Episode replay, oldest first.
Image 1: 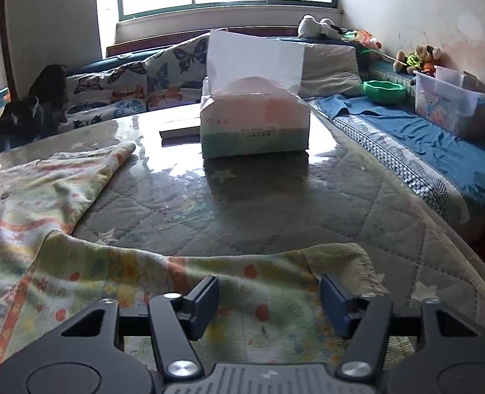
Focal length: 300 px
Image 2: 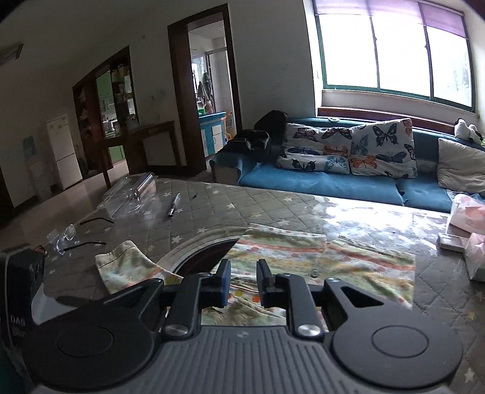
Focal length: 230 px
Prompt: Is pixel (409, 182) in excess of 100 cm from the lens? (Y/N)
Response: Y

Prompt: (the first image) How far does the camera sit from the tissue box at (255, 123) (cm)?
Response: 30.5 cm

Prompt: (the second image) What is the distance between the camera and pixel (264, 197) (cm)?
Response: 61.2 cm

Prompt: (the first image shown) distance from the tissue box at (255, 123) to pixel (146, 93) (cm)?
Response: 163.9 cm

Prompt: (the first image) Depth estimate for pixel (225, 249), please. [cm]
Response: 20.9 cm

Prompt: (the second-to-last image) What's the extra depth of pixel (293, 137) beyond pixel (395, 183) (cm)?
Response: 4.6 cm

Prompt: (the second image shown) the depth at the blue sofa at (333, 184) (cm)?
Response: 138.8 cm

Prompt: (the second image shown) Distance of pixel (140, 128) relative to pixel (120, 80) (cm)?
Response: 131.3 cm

